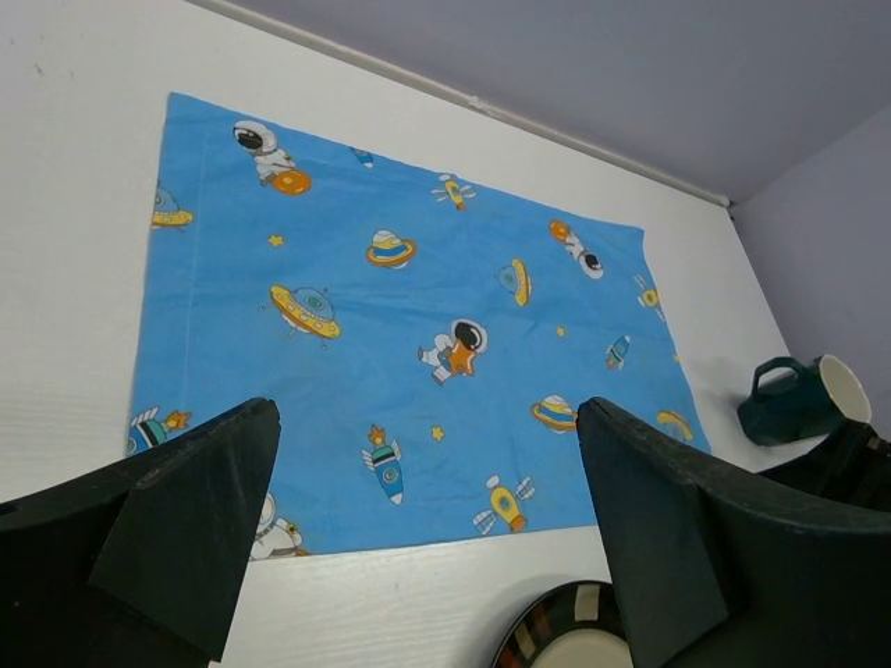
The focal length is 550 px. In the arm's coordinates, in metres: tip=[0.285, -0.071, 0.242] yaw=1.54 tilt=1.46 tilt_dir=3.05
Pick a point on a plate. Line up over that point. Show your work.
Plate: pixel (571, 629)
Where the gripper would land: (249, 548)
Error right in the image ≈ 0.235 m
Error up in the image ≈ -0.036 m
Image right, in the arm's axes = (cos(yaw), sin(yaw)) = (cos(1.54), sin(1.54)) = (0.031, 1.000)
Image up, in the arm's axes = (-sin(yaw), cos(yaw)) = (-1.000, 0.031)
Move = error right × image right + error up × image up = 0.235 × (0.031, 1.000) + (-0.036) × (-1.000, 0.031) = (0.043, 0.234) m
Goal = tip + move = (0.285, -0.071) + (0.043, 0.234) = (0.328, 0.163) m
Length of the move = √(0.043² + 0.234²) = 0.238 m
Lined up before moving (within 0.02 m)? 0.238 ≥ 0.02, so no
